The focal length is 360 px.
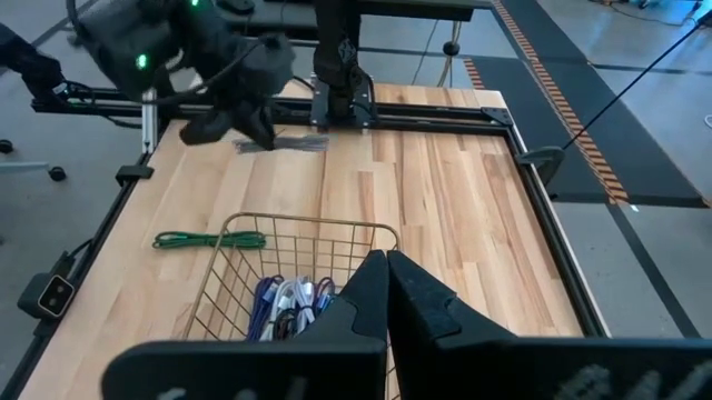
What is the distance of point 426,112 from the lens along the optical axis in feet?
2.691

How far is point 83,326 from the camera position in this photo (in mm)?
478

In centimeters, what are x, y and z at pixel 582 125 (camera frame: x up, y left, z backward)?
(50.5, -149.4, -232.9)

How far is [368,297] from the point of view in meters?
0.074

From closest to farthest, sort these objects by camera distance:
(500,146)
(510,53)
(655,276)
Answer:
(500,146) < (655,276) < (510,53)

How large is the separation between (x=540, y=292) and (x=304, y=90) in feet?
2.127

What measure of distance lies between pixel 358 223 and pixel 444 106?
1.557 feet

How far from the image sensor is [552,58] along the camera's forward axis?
2.931 meters

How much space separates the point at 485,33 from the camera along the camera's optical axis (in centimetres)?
314.7

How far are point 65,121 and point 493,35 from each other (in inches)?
126.94

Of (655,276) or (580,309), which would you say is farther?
(655,276)

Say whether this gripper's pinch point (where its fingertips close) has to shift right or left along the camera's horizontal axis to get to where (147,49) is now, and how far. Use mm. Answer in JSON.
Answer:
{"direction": "left", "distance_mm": 200}

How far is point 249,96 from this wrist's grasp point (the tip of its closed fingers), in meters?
0.361

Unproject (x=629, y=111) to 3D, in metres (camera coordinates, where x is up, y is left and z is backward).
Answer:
(0.633, -1.921, -2.484)

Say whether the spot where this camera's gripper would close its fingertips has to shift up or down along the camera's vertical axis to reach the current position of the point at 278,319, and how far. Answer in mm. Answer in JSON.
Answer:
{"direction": "down", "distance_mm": 135}

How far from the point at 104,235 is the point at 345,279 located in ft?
1.287

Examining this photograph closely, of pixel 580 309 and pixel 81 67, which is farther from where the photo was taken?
pixel 81 67

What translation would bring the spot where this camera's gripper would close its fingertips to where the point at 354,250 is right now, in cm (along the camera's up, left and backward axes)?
(-5.9, 0.8, -47.5)

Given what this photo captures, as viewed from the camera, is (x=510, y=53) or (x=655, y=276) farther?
(x=510, y=53)

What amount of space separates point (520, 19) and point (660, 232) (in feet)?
8.169

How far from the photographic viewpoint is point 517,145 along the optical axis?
767 mm

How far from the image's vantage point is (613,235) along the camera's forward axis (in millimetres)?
1736

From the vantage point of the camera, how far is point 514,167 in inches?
29.06

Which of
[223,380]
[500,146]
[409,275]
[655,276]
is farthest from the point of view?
[655,276]

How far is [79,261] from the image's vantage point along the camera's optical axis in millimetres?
535

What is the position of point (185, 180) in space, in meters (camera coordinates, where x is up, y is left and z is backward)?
(0.041, 0.306, -0.660)

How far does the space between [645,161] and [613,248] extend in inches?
32.57
